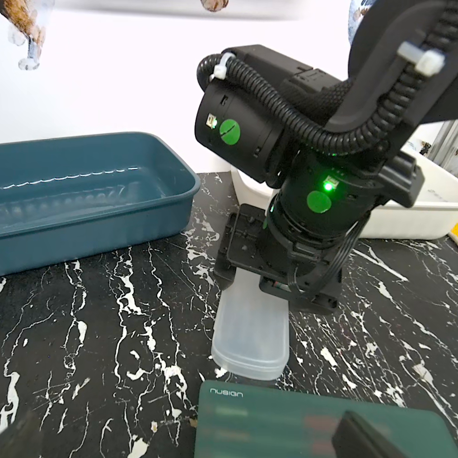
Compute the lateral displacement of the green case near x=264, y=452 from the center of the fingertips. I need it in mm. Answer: Looks like 55 millimeters right.
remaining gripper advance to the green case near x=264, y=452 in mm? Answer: The green case near x=264, y=452: 77 millimeters.
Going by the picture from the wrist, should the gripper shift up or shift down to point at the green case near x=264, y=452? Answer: Head down to aim at the green case near x=264, y=452.
